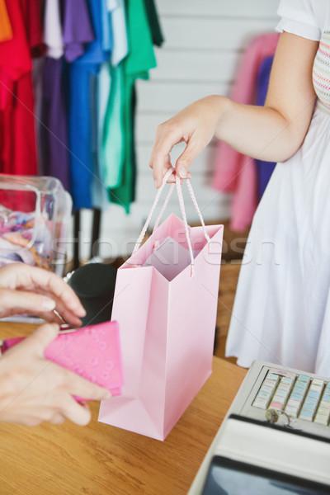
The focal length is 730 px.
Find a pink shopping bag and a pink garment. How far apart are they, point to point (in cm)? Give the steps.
Pink shopping bag: pixel (165, 321), depth ≈ 85.6 cm
Pink garment: pixel (232, 160), depth ≈ 219.1 cm
Gap across the image ≈ 40.1 cm
Depth gap = 219.1 - 85.6 = 133.5 cm
Total distance = sqrt(gap across the image^2 + depth gap^2) = sqrt(40.1^2 + 133.5^2) = 139.4 cm
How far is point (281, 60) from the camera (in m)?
1.077
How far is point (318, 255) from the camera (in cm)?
105.4
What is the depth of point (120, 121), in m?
1.907
